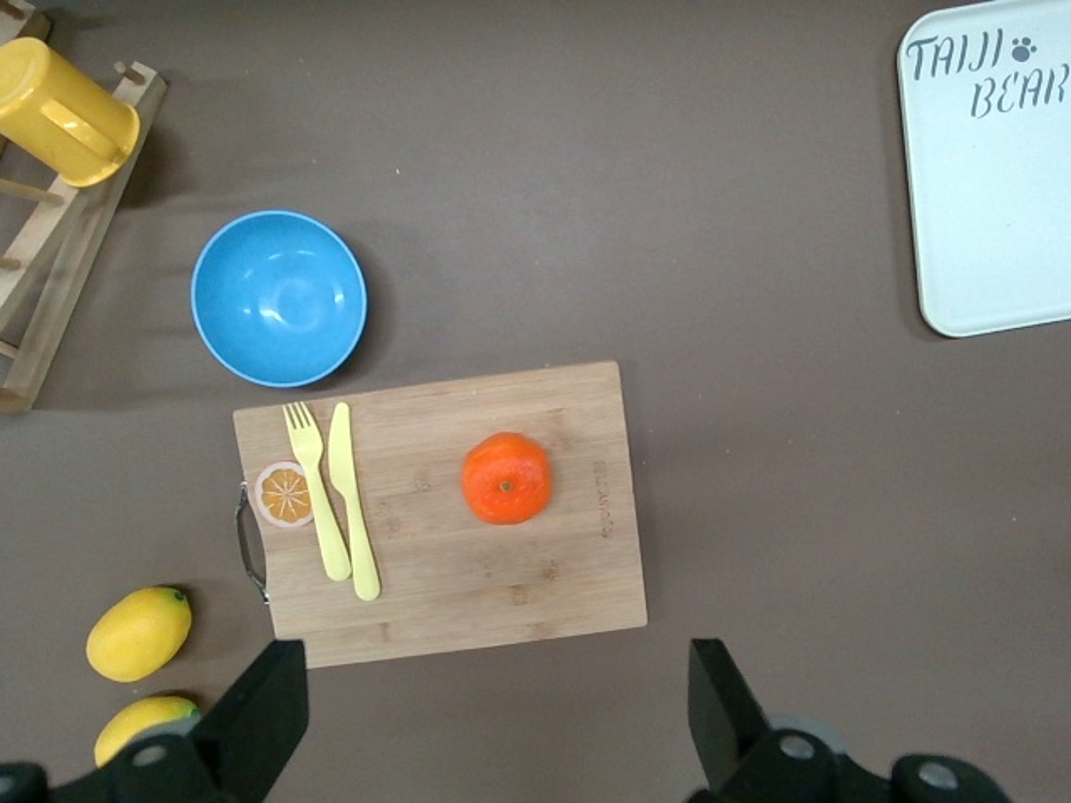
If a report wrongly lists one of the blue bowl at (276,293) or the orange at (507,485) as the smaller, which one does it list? the blue bowl
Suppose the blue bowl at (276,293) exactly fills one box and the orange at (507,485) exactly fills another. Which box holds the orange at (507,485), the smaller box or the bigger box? the smaller box
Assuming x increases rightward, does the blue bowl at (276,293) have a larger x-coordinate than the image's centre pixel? no
